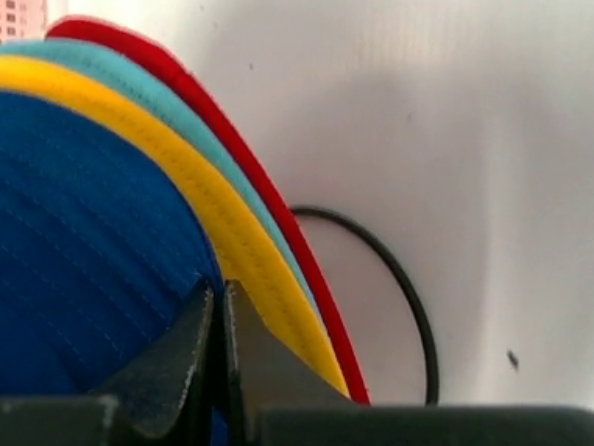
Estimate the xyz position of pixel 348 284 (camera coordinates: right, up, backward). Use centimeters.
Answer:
(2.3, -2.9, -29.0)

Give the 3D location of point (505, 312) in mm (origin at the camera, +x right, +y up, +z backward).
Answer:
(79, -34, -241)

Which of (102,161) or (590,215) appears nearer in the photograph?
(102,161)

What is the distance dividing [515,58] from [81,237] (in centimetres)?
17.0

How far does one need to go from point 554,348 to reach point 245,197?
13.8 centimetres

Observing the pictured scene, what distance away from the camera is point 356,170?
28.3 cm

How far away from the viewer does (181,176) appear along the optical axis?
0.155 meters

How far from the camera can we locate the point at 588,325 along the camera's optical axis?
0.728 feet

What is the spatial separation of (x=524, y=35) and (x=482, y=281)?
9.3 cm

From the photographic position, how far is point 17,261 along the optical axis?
140 millimetres

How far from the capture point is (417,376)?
0.269m

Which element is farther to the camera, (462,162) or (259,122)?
(259,122)

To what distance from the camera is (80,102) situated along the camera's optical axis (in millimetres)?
160

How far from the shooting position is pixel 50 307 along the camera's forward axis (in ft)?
0.449

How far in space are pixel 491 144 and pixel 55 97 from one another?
160mm

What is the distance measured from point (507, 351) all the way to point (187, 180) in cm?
15.1

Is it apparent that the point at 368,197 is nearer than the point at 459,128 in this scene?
No

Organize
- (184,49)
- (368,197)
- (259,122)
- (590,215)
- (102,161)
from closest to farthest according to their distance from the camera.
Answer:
(102,161) → (590,215) → (368,197) → (259,122) → (184,49)

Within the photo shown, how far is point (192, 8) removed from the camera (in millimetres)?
353

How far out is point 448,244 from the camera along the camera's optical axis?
255mm

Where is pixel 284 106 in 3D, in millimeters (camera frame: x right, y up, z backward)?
(-7, 59, -310)

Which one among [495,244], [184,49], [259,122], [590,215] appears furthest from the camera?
[184,49]
